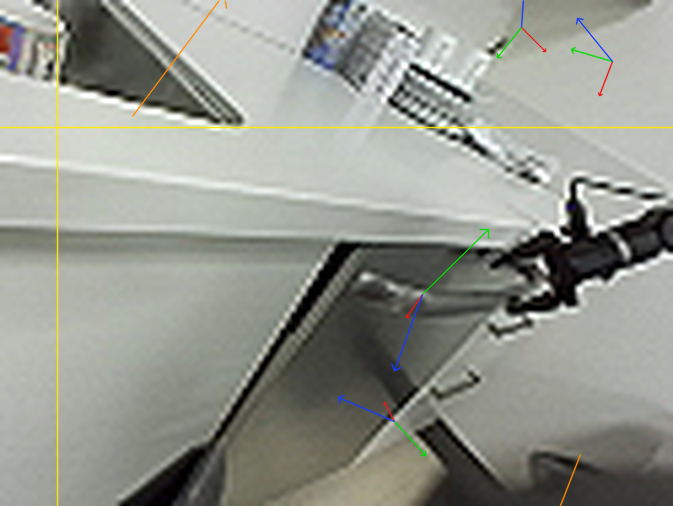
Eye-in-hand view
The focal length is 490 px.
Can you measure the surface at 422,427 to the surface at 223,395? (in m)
1.23

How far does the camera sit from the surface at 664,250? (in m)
0.75

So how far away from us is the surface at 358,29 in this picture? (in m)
1.12

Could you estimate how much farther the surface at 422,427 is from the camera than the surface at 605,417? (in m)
0.25

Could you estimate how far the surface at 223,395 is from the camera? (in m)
0.58

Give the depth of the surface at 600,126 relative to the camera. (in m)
1.43

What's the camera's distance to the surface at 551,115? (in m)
1.50

